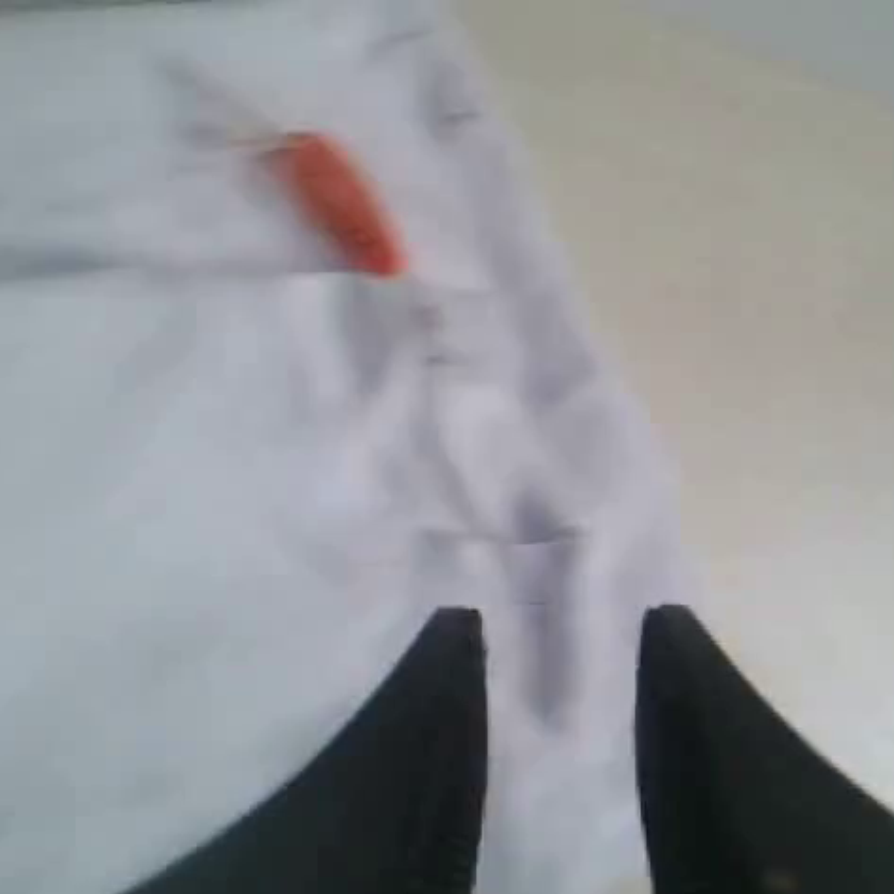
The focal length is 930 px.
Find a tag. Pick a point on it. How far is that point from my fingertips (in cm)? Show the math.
Where the fingertips would meet: pixel (568, 679), depth ~ 12.0 cm
Tag: pixel (333, 199), depth ~ 27.3 cm
Ahead = object depth - fingertip depth = 27.3 - 12.0 = 15.3 cm
Right of the fingertips ~ -6.7 cm
Down from the fingertips ~ -9.8 cm
Straight-line distance = sqrt(ahead**2 + right**2 + down**2) = sqrt(15.3**2 + (-6.7)**2 + (-9.8)**2) = 19.4 cm
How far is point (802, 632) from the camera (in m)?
0.322
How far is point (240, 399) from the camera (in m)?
0.245
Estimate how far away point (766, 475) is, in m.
0.332
